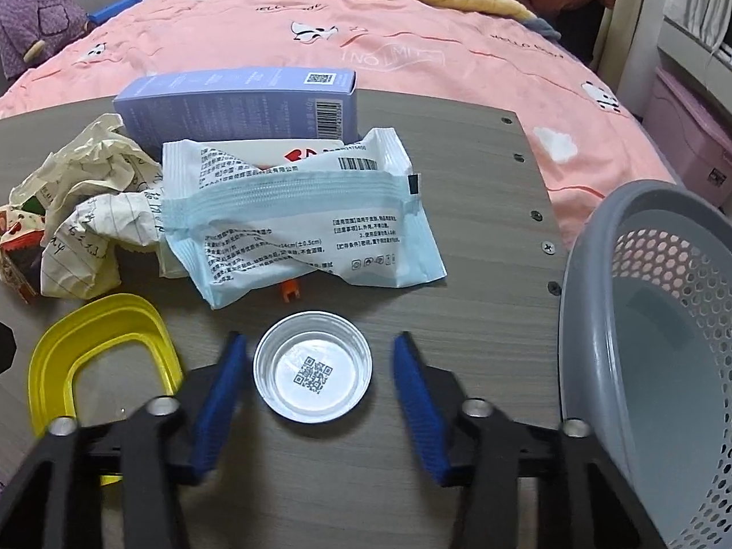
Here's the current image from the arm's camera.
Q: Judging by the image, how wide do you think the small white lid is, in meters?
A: 0.041 metres.
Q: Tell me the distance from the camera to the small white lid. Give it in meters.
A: 0.124 metres.
